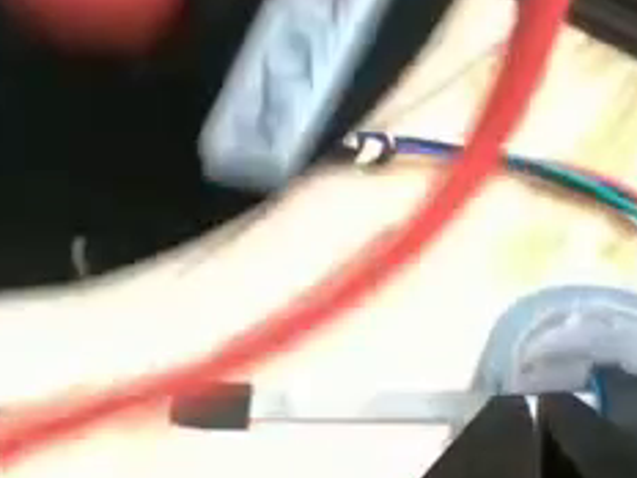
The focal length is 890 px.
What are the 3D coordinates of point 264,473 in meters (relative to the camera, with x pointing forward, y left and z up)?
(0.357, 0.021, -0.094)

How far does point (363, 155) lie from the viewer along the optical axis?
49.7 cm

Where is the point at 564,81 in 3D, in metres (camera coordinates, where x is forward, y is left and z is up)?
(0.611, -0.172, 0.110)

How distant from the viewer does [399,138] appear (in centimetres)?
50.3

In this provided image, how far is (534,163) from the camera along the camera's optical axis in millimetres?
517

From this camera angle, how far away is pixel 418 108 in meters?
0.56

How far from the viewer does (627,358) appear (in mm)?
330

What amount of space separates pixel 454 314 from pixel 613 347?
11.1 centimetres

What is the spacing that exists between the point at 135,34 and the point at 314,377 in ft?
1.13

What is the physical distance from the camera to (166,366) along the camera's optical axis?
1.281 feet

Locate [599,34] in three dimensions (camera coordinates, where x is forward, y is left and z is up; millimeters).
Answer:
(663, -215, 156)

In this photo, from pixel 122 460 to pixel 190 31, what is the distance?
0.32 metres

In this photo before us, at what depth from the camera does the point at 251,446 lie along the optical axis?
0.37 meters

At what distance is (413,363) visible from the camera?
407 millimetres

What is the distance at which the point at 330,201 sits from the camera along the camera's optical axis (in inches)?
19.03
